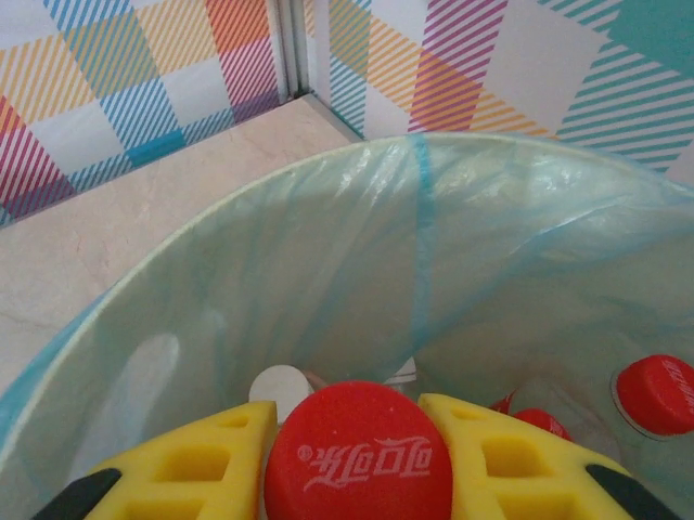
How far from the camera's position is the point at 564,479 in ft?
0.197

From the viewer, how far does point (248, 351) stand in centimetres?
21.2

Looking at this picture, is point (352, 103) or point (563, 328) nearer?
point (563, 328)

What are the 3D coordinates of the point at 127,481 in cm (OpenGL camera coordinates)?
(-3.1, -3.2, -6.1)

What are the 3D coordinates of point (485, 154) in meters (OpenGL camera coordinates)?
(0.058, 0.044, -0.173)

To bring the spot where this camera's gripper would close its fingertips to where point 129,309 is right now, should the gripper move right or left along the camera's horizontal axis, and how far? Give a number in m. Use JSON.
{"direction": "left", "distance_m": 0.070}

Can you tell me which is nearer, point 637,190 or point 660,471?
point 637,190

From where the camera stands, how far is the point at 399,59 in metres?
0.489

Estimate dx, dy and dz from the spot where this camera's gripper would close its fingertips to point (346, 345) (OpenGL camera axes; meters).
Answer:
(0.001, -0.013, -0.150)

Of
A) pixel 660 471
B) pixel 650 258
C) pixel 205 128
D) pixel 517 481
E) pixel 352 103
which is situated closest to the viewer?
pixel 517 481

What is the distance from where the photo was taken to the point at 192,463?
0.071 meters

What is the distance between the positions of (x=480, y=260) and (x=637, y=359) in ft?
0.264

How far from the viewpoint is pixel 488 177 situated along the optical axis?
0.582 ft

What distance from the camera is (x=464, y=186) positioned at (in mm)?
182

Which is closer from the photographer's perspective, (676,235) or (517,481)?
(517,481)

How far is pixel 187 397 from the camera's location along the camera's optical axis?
0.179 metres

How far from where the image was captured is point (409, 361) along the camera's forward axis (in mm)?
259

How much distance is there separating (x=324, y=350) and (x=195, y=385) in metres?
0.079

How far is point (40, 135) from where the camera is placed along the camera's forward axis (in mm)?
540

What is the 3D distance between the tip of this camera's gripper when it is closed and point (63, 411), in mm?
84

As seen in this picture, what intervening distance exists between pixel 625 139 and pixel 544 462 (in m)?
0.339

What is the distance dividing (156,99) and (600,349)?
2.022 ft

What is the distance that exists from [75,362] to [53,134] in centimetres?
55.5

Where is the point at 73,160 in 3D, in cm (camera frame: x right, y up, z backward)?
(-37.4, 14.0, -58.8)

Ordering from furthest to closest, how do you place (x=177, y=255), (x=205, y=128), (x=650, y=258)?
(x=205, y=128) → (x=650, y=258) → (x=177, y=255)

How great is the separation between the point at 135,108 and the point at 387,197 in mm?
543

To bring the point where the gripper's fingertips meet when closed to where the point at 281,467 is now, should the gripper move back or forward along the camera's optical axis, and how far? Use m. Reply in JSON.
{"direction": "back", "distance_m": 0.023}
